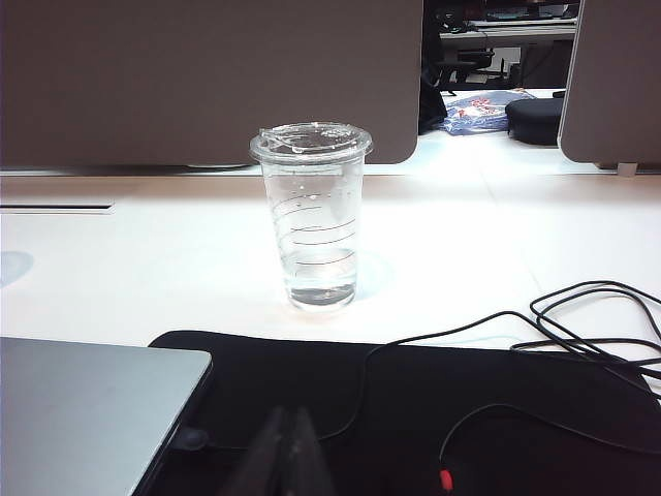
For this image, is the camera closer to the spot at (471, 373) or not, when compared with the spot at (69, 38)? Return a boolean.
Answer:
true
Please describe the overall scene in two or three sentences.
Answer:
The scene is a white work surface with a transparent lidded cup near the middle and a black mat in the foreground. A flat silver-grey object lies at the lower left, and thin black cables extend across the right side. Large grey-brown panels stand behind the cup, and further desk items are visible through the gap between them.
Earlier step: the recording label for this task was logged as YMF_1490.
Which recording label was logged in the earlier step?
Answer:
YMF_1490
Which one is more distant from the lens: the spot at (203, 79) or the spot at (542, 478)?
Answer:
the spot at (203, 79)
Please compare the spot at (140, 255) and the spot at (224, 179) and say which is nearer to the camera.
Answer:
the spot at (140, 255)
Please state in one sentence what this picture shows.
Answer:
The picture shows a clear lidded cup standing on a white desk, with a black mat and dark cables in front of it.
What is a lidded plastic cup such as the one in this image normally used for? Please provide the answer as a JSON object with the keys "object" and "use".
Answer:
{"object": "lidded plastic cup", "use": "holding a beverage for drinking"}
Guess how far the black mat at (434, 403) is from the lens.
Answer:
around 305 millimeters
